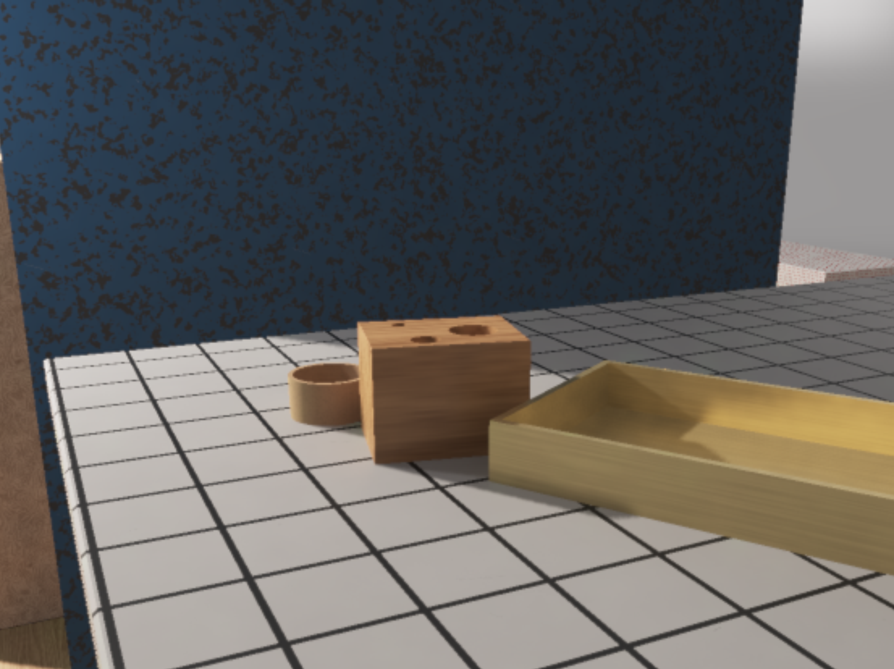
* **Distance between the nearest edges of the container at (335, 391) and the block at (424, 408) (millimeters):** 8
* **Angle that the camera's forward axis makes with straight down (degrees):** 77
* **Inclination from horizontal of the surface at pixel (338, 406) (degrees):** 89
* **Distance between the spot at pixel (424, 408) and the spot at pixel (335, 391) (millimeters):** 79
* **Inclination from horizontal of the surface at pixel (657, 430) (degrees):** 0
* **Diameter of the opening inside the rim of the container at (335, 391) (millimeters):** 44
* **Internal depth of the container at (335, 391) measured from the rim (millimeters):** 22
